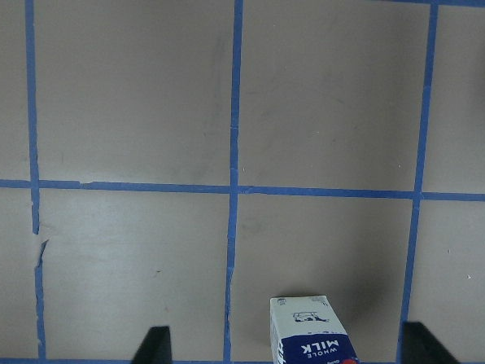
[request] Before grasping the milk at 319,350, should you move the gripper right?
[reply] yes
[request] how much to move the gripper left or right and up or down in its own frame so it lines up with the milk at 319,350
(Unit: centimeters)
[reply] right: 5.0 cm, down: 11.3 cm
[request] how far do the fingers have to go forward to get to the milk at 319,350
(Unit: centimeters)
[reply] 20.0 cm
